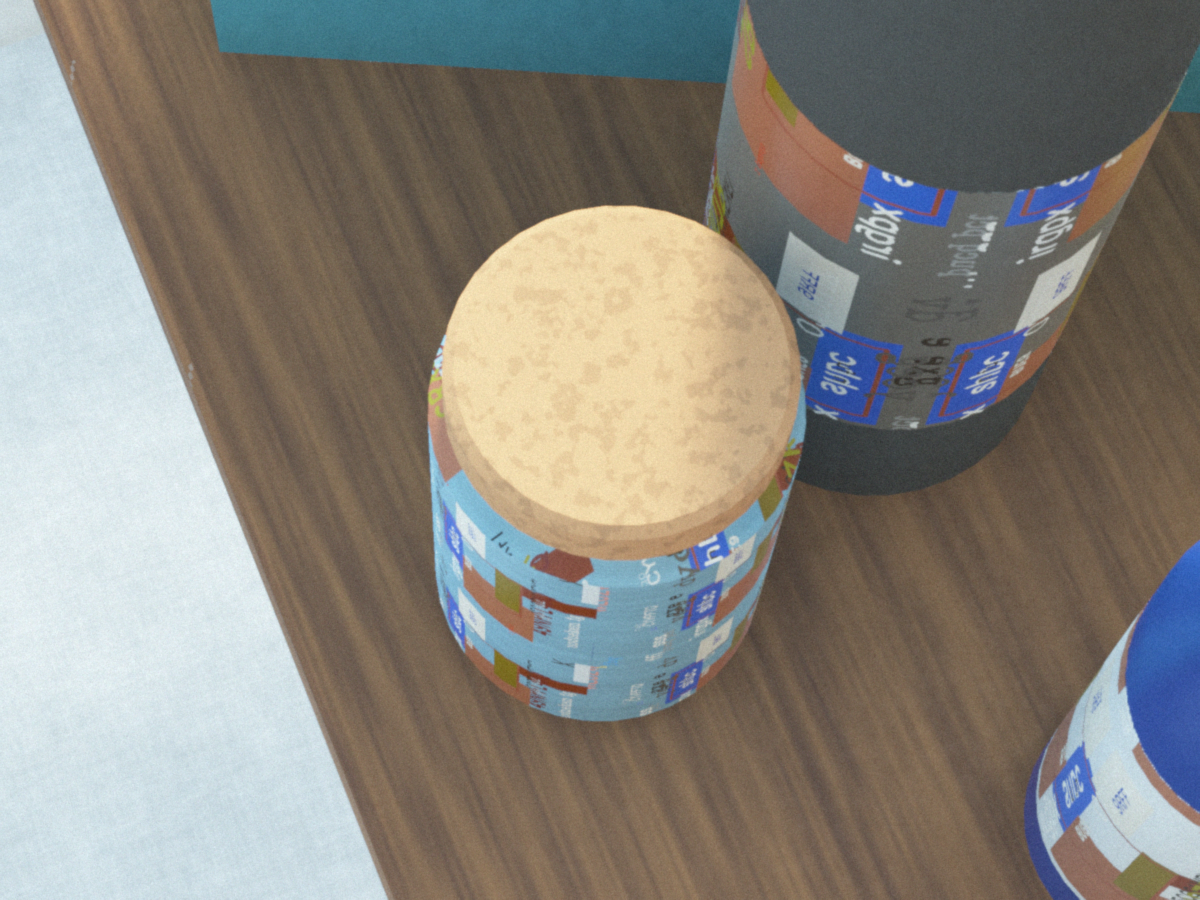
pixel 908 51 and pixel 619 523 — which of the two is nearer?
pixel 908 51

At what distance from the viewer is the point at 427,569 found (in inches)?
24.20

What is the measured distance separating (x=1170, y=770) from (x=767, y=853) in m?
0.122

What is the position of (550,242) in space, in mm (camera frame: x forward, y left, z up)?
(514, 9, 36)

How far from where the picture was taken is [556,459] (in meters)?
0.501

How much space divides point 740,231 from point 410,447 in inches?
4.24

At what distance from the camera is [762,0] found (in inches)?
18.88

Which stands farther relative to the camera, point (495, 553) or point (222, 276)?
point (222, 276)

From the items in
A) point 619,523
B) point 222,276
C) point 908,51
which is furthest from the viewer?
point 222,276

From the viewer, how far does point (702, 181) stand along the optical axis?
647 mm

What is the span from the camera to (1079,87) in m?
0.450

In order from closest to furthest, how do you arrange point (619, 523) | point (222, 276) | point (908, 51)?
point (908, 51) < point (619, 523) < point (222, 276)

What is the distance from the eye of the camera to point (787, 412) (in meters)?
0.506

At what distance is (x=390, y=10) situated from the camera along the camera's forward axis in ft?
2.073

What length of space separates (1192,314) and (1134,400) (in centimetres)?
2.4

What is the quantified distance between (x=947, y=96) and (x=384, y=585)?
8.03 inches

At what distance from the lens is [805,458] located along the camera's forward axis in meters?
0.611

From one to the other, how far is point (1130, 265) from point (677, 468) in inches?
7.12

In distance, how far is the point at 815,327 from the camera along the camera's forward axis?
551mm

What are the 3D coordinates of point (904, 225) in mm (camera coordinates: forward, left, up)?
(498, -51, 38)

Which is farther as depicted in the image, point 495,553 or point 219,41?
point 219,41

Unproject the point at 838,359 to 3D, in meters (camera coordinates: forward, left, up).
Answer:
(0.559, -0.045, 0.017)

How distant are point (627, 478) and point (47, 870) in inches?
41.95
